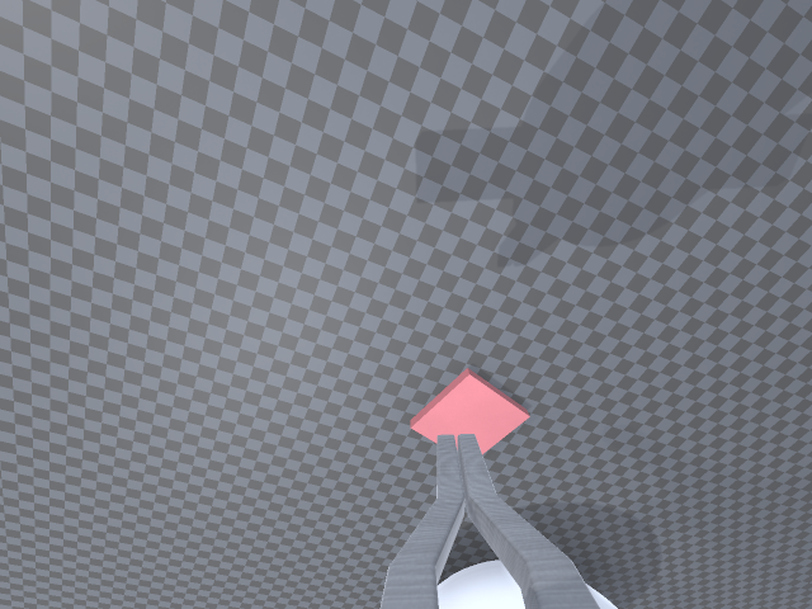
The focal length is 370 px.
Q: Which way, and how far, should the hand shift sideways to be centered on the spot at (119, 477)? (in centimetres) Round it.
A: left 19 centimetres
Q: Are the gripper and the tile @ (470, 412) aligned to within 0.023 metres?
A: no
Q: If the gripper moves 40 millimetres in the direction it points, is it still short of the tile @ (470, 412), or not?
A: yes
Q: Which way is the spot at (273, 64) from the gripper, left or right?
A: left
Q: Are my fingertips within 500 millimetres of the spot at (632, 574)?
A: yes
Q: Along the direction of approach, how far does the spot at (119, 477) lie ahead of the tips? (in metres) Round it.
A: 0.07 metres
